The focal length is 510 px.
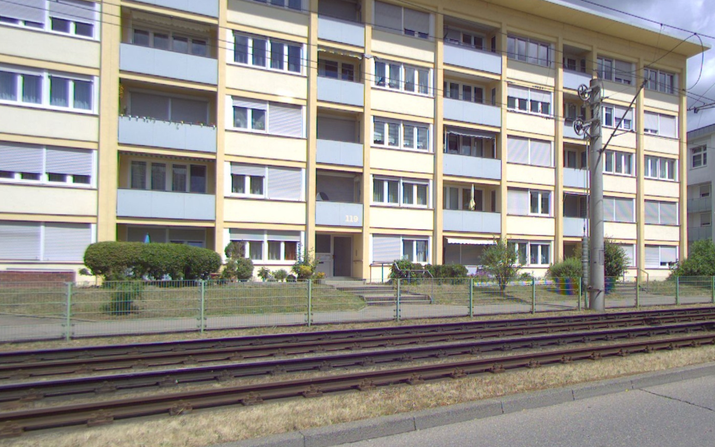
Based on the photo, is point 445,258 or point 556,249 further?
point 556,249

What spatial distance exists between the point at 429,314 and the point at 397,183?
10.8 metres

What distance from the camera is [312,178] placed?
22401 mm

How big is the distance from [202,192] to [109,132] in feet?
12.2

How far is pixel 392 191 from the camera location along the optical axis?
24.5 metres

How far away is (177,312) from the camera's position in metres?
14.0

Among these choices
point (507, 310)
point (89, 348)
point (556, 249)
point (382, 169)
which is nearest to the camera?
point (89, 348)

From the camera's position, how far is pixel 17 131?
19.2 metres

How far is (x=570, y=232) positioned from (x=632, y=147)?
7.22 metres

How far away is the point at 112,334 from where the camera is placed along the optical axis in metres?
10.9

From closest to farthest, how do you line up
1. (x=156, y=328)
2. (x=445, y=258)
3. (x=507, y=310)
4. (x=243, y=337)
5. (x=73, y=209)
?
(x=243, y=337)
(x=156, y=328)
(x=507, y=310)
(x=73, y=209)
(x=445, y=258)

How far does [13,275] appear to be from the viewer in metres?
18.2

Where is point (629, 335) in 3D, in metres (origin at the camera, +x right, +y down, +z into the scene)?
(6.10, 2.40, 10.77)

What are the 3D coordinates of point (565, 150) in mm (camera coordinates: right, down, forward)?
(12284, -4134, 29276)

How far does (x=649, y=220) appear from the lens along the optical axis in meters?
29.6

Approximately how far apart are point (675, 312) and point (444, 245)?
1253 cm

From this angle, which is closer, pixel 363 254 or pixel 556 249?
pixel 363 254

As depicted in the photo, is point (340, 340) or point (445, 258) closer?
point (340, 340)

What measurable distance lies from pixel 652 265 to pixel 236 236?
24272 mm

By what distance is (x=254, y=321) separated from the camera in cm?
1218

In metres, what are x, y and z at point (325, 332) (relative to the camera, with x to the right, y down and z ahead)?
(-0.70, 2.31, 11.27)

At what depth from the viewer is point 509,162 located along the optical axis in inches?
1035

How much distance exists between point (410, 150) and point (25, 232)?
1552 cm
